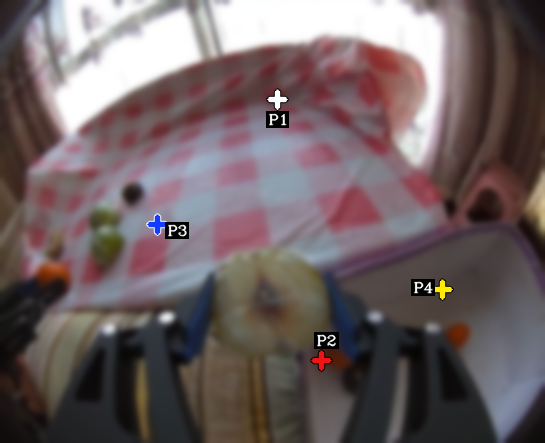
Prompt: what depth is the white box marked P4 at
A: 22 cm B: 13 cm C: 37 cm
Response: A

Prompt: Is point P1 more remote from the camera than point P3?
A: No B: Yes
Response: B

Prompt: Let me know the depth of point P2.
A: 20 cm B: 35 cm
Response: A

